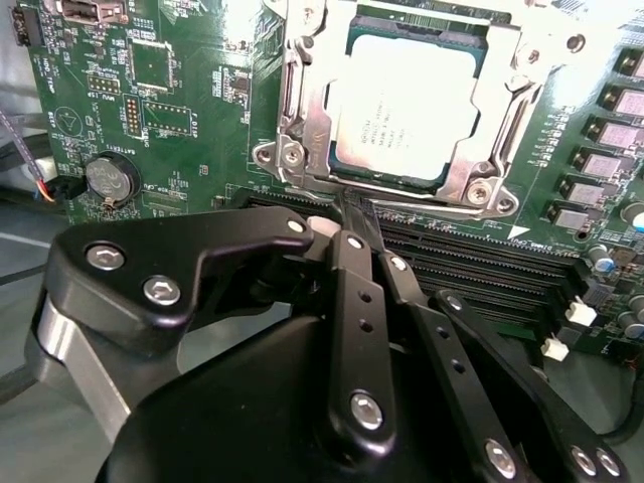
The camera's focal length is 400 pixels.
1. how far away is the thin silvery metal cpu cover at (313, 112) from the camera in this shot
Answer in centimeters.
The depth is 13.8 cm.
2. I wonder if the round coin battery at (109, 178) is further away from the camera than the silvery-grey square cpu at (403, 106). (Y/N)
Y
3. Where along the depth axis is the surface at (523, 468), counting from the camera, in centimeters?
Approximately 6.7 cm.
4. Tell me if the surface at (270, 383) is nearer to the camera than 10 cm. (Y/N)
Y
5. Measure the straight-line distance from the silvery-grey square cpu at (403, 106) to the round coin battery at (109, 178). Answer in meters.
Looks like 0.124 m.
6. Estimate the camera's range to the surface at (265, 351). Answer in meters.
It's 0.075 m away.
